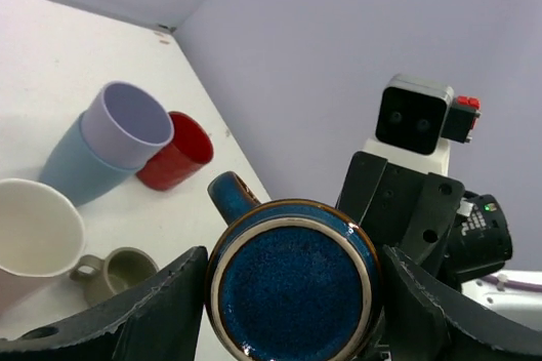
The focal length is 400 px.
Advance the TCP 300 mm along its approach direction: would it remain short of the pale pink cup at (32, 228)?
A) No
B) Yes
A) No
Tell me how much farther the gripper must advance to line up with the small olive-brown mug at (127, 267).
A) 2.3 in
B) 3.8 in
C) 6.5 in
C) 6.5 in
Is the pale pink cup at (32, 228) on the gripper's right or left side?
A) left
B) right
A) left
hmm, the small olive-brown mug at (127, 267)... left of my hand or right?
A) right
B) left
B) left
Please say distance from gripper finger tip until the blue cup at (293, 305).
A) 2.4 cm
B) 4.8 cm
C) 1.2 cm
A) 2.4 cm
